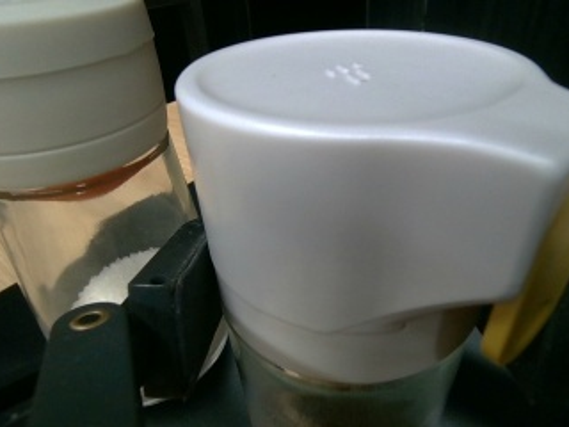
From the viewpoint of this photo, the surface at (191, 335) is 7.5 centimetres away.
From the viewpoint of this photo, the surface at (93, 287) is 11.6 centimetres away.
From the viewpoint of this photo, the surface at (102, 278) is 11.6 centimetres away.
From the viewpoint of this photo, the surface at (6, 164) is 8.9 centimetres away.
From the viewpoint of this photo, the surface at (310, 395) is 6.4 centimetres away.
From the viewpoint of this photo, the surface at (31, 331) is 18.4 centimetres away.
